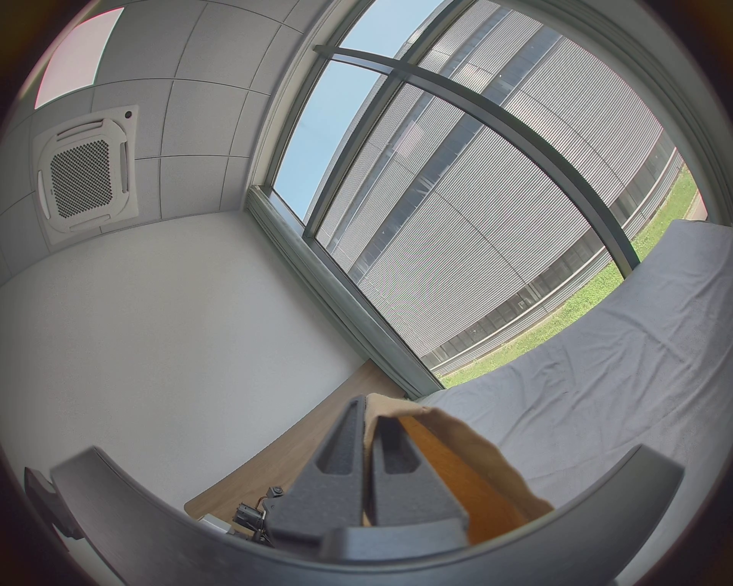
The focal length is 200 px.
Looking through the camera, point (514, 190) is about 0.78 metres away.
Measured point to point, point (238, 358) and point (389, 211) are 1.34 metres apart.
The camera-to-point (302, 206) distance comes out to 1.75 metres.
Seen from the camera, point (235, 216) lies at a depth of 1.84 metres.
